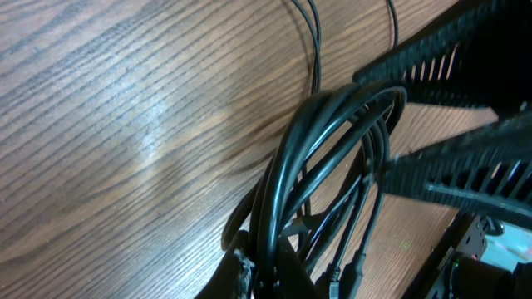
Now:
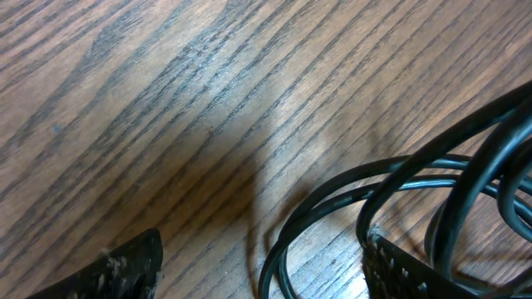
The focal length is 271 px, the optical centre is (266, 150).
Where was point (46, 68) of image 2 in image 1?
[33, 16]
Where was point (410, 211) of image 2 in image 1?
[236, 132]
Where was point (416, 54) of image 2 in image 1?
[244, 53]
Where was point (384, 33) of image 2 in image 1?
[228, 39]
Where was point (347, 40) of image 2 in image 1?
[207, 38]
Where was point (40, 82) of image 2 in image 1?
[27, 22]
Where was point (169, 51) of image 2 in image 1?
[108, 23]
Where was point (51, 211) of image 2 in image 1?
[25, 93]
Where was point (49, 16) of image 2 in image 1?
out of view
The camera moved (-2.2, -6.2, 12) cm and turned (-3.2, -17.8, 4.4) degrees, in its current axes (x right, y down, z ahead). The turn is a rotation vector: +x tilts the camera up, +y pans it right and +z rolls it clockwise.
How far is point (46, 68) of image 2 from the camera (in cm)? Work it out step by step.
Same point in image 1: (33, 16)
Lens distortion: small
Without the rotation = (33, 16) rotated by (3.2, 17.8, -4.4) degrees = (140, 36)
Parallax in x = 140 - 46 = 94 px
Pixels from centre = 140 - 266 = -126 px
Depth = (focal length × move right - pixels from centre × move ahead) / parallax = (271 × (-2.2) - (-126) × 12) / 94 = (-596.2 - (-1512)) / 94 = 915.8 / 94 = 9.7 cm
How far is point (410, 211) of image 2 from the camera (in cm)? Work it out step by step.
Same point in image 1: (236, 132)
Lens distortion: small
Without the rotation = (236, 132) rotated by (3.2, 17.8, -4.4) degrees = (319, 115)
Parallax in y = 115 - 211 = -96 px
Pixels from centre = 115 - 150 = -35 px
Depth = (focal length × move down - pixels from centre × move ahead) / parallax = (271 × (-6.2) - (-35) × 12) / (-96) = (-1680.2 - (-420)) / (-96) = -1260.2 / (-96) = 13.1 cm
